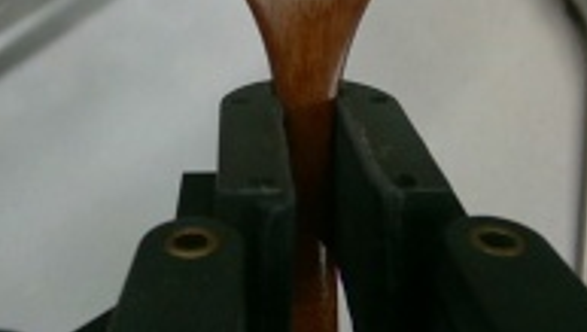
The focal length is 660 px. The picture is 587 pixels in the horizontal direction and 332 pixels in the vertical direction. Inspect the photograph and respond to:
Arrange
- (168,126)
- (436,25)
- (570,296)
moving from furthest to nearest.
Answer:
(436,25) > (168,126) > (570,296)

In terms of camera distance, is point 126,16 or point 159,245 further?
point 126,16

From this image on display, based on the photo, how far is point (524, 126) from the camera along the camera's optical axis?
238 mm

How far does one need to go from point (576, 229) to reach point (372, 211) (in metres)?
0.177

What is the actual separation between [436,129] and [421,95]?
0.50 inches

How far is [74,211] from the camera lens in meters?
0.192

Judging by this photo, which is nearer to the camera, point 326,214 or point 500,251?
point 500,251

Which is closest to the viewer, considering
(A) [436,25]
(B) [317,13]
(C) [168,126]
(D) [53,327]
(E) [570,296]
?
(E) [570,296]

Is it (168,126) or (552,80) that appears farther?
(552,80)

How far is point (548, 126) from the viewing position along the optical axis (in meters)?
0.240

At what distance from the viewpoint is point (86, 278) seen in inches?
7.47

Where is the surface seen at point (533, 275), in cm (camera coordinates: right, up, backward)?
(2.3, -1.0, -6.8)

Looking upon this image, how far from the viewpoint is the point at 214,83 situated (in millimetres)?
212

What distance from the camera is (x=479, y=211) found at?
22.6 cm

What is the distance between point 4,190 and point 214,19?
0.279 ft

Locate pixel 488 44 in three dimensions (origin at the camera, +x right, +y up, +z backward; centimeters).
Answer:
(7.0, 4.5, -24.1)

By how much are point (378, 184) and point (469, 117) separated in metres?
0.163

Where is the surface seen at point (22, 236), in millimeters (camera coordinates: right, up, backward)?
(-78, -20, -187)

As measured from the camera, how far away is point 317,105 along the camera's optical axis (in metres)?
0.096

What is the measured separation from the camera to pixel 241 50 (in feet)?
0.711

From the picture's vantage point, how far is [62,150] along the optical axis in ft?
0.639

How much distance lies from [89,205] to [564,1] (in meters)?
0.189
